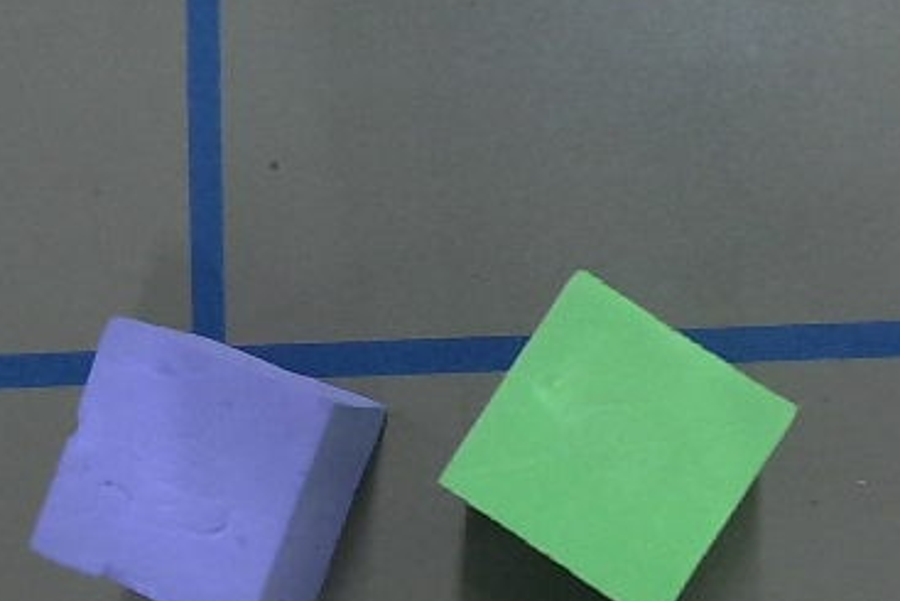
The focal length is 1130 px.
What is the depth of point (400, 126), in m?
0.33
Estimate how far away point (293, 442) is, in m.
0.27
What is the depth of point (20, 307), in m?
0.33
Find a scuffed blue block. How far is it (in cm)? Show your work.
Position in the image: (212, 467)
Opposite edges: (158, 600), (251, 357)
Apparent size = sqrt((251 - 158)^2 + (600 - 357)^2) = 260 px
Physical size: about 6.2 cm
Distance = focal length * physical size / apparent size = 1130 * 6.2 / 260 = 26.9 cm
